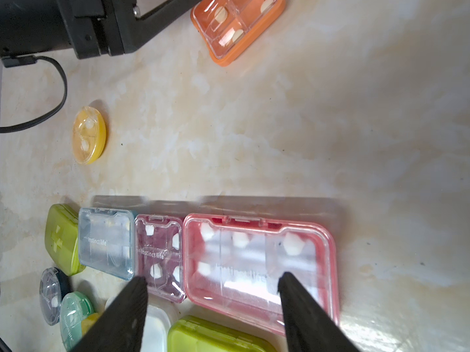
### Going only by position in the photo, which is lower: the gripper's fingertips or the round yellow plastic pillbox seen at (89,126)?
The gripper's fingertips

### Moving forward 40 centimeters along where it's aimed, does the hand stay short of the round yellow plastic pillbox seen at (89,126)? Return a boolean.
False

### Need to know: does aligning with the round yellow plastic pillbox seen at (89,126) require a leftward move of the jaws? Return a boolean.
True

